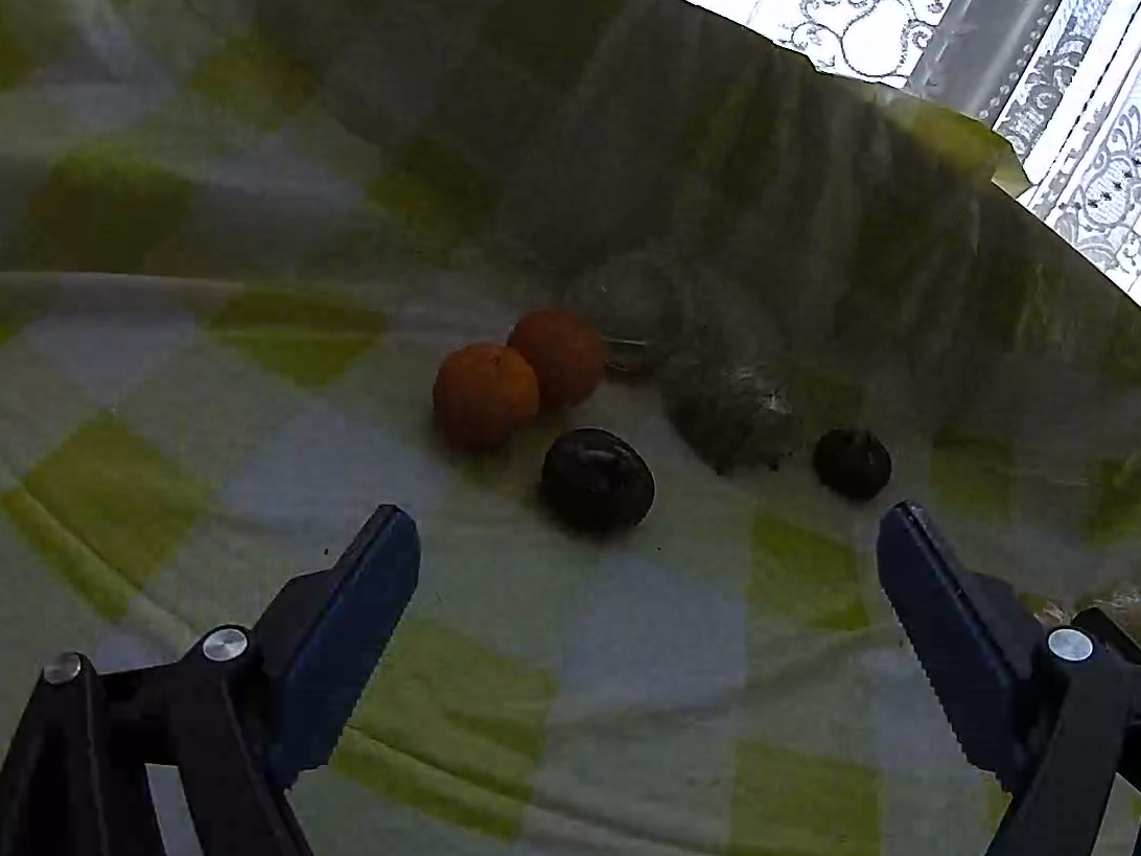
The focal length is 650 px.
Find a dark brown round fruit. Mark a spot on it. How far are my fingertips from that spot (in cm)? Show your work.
Where the fingertips would meet: at (649, 511), depth ~ 13.1 cm
Dark brown round fruit: at (596, 481), depth ~ 21.2 cm
Ahead = object depth - fingertip depth = 21.2 - 13.1 = 8.1 cm
Right of the fingertips ~ -1.8 cm
Down from the fingertips ~ 1.1 cm
Straight-line distance = sqrt(ahead**2 + right**2 + down**2) = sqrt(8.1**2 + (-1.8)**2 + 1.1**2) = 8.4 cm
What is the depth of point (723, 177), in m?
0.318
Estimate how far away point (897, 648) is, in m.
0.229
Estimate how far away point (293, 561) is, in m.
0.154
